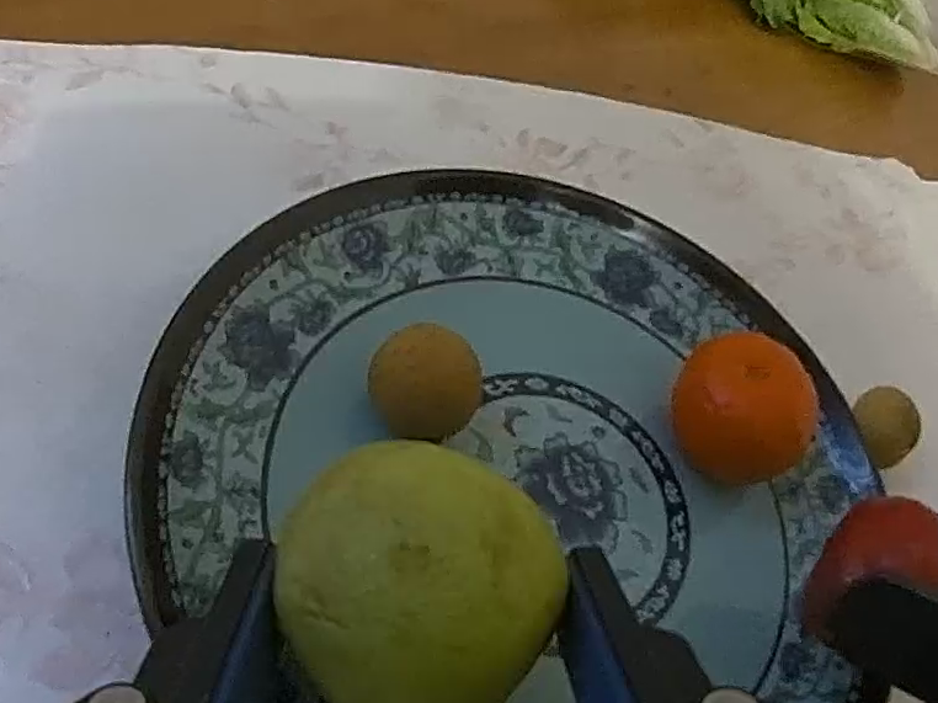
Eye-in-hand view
Shifting my gaze from the small brown fruit @ (x=422, y=378) to the orange @ (x=744, y=395) in this shot, do my eyes move left or right?
right
If this scene were split into depth-ordered layers for compositing, would the layer for the large yellow-green round fruit @ (x=422, y=579) sit below the layer for the orange @ (x=744, y=395)?
no
Does reaching the orange @ (x=744, y=395) with the camera take a longer move than reaching the large yellow-green round fruit @ (x=422, y=579)?
yes
Suppose a bug flipped the camera feed horizontally. Would the large yellow-green round fruit @ (x=422, y=579) then show up to the left or right of the orange @ (x=744, y=395)?
right
